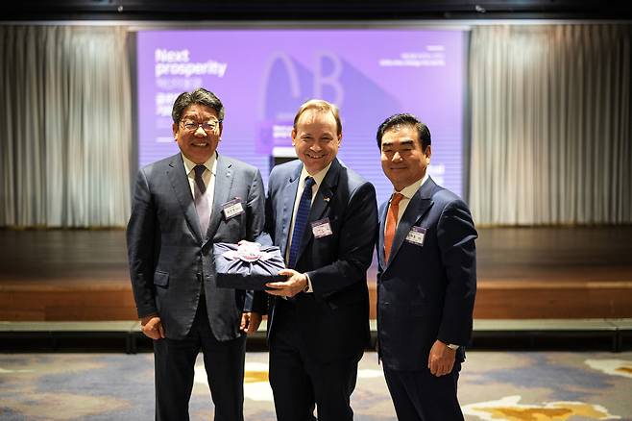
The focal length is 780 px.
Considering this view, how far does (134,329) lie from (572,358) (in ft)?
8.40

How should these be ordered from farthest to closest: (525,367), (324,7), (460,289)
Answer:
(324,7), (525,367), (460,289)

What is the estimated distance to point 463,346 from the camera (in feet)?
7.59

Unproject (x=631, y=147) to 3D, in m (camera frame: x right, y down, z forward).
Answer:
(4.00, -0.80, 9.91)

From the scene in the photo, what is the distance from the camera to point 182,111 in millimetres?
2520

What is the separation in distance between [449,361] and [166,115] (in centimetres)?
754

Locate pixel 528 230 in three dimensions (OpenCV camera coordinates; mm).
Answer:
(2543, 235, 9344)

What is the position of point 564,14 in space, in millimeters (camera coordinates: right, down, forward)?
(2680, -2110, 8438)

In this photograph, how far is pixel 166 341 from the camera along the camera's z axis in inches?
102

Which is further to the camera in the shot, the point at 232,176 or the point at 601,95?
the point at 601,95

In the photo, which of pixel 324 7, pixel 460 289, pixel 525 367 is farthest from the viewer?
pixel 324 7

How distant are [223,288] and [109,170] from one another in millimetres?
7450

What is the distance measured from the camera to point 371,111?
9.29m

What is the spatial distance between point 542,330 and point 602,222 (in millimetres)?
5781

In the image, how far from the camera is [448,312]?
2.27m

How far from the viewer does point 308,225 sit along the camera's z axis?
2432mm

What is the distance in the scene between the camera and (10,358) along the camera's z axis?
4535mm

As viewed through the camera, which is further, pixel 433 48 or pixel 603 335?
pixel 433 48

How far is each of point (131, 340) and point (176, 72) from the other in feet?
16.9

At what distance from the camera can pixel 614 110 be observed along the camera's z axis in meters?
9.77

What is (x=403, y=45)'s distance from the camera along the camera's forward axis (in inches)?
362

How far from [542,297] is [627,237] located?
384cm

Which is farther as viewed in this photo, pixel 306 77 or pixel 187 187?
pixel 306 77
